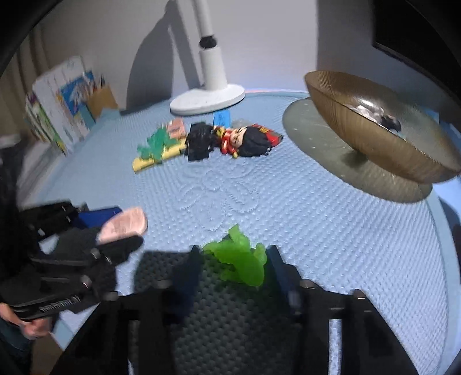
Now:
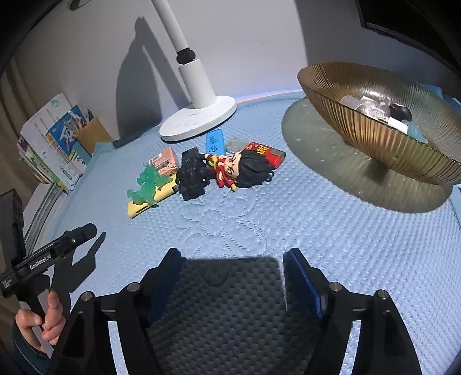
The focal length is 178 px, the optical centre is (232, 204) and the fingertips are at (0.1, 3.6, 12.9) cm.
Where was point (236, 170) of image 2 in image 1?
[240, 140]
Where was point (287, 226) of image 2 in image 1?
[278, 189]
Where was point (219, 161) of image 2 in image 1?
[226, 132]
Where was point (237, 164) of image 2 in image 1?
[241, 136]
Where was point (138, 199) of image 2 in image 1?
[147, 154]
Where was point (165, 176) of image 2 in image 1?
[174, 139]
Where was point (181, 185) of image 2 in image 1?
[189, 148]
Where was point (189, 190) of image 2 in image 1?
[195, 152]
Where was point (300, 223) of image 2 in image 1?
[289, 188]
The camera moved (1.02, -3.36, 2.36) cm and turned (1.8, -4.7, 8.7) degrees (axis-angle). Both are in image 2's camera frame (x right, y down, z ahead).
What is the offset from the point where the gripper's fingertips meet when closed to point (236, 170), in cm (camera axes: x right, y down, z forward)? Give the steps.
In image 1: (240, 140)
Lens distortion: too large to triangulate
Estimated depth ≈ 16.0 cm
Right of the camera = (x - centre x) · depth / focal length = (236 - 232) · 16.0 / 178 = 0.4 cm
Down from the camera = (y - centre y) · depth / focal length = (170 - 204) · 16.0 / 178 = -3.1 cm
From the fingertips = (right, down, depth) - fingertips = (0.4, -3.1, 16.0) - (0.1, 3.6, 12.9) = (0.3, -6.7, 3.1) cm
Between the fingers? no
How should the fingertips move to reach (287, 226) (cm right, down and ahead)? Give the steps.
In image 1: (278, 189)
Lens distortion: small
Corrected for the turn = (278, 189) rotated by (-1.8, 4.7, -8.7) degrees = (291, 186)
Shift in y = 186 - 226 = -40 px
Pixels from centre = 186 - 204 = -18 px
Depth = (focal length · move down - pixels from centre · move ahead) / shift = (178 · (-3.36) - (-18) · 2.36) / (-40) = (-598.08 - (-42.48)) / (-40) = -555.6 / (-40) = 13.9 cm
Right of the camera ≈ 4.5 cm
Down from the camera ≈ 1.8 cm
From the fingertips = (right, down, depth) - fingertips = (4.5, 1.8, 13.9) - (0.1, 3.6, 12.9) = (4.4, -1.8, 1.0) cm
Between the fingers? maybe
